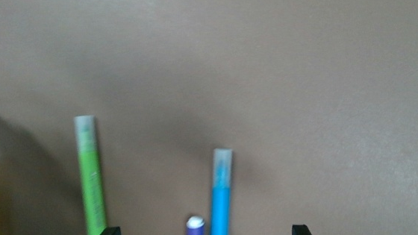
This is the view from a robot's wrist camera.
To point right at the blue marker at pixel (219, 232), the image-frame shift for the gripper is down.
Only counting the approach direction, the blue marker at pixel (219, 232) is forward of the fingertip plane by 3.5 inches.
